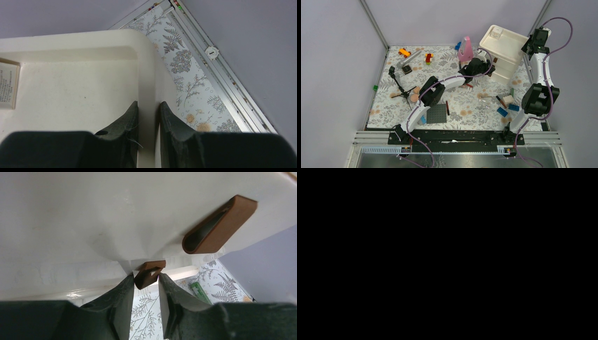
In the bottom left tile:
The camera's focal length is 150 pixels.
Seen from the camera, the green brick at <200, 293> lies at a depth of thirty-one centimetres.
The spot at pixel <223, 268> is at a depth of forty-two centimetres.
Out of the small brown drawer handle at <150, 272> and the spot at pixel <147, 229>, the one further from the camera is the small brown drawer handle at <150, 272>.
